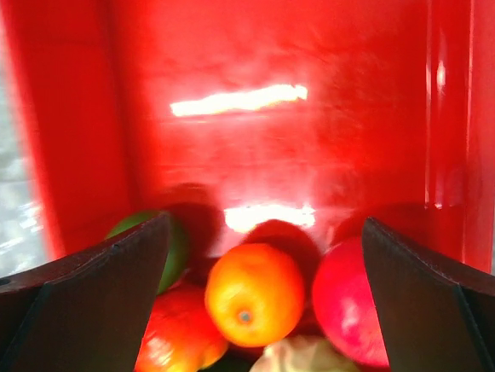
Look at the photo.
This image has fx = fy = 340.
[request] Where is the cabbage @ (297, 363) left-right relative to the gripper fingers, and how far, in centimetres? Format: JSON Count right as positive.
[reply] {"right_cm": 2}
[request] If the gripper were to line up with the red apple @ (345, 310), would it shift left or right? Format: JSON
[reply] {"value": "right"}
